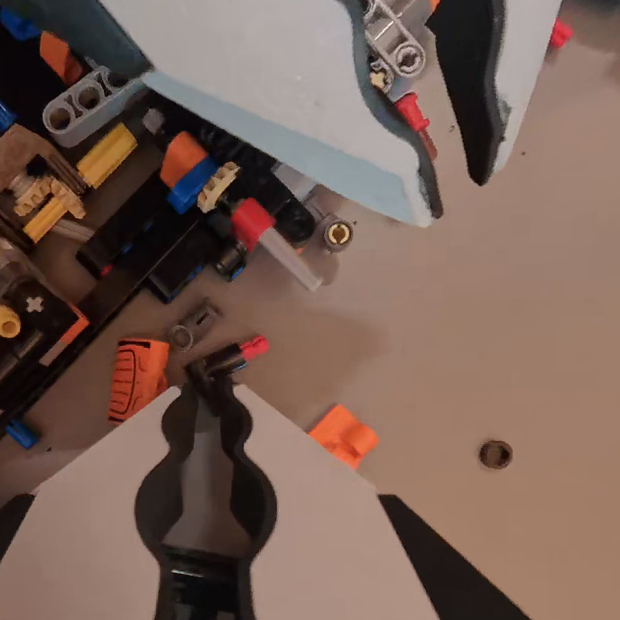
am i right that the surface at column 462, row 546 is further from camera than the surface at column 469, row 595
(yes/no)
Yes.
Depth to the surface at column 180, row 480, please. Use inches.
5.7 inches or so.
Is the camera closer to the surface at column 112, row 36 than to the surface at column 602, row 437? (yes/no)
Yes.
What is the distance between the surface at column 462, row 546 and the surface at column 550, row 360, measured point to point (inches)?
approx 2.2 inches
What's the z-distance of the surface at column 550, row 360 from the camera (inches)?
The surface at column 550, row 360 sits about 6.7 inches away.
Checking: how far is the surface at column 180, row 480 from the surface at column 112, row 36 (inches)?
Straight line: 4.3 inches.
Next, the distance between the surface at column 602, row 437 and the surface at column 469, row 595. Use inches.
Around 4.3 inches, point to point.
